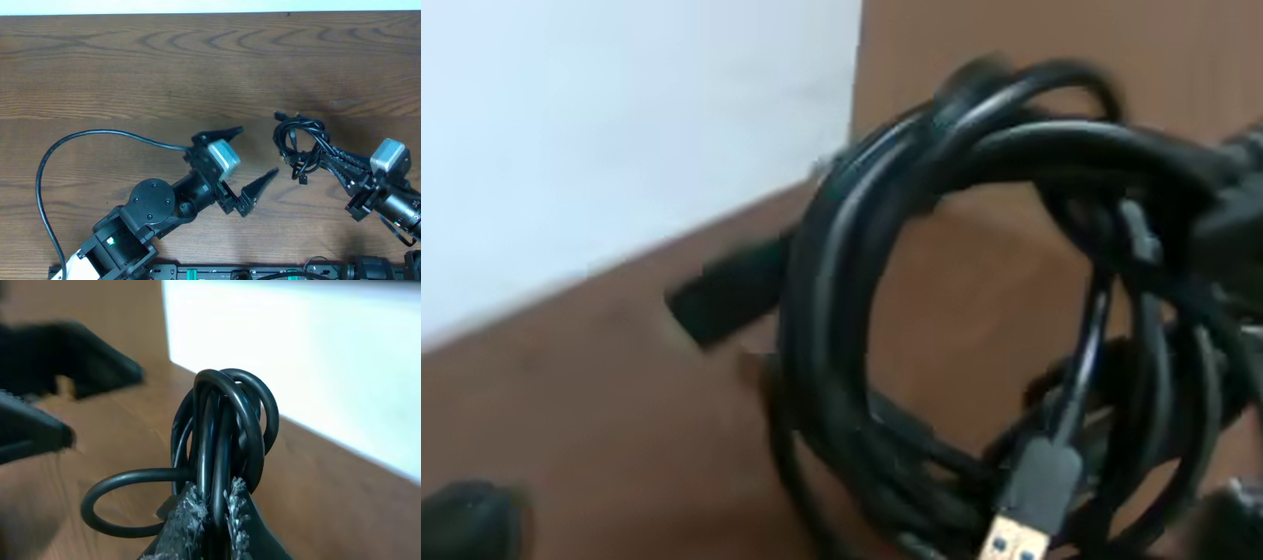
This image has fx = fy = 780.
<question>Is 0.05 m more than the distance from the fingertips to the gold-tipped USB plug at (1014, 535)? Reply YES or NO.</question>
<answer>NO</answer>
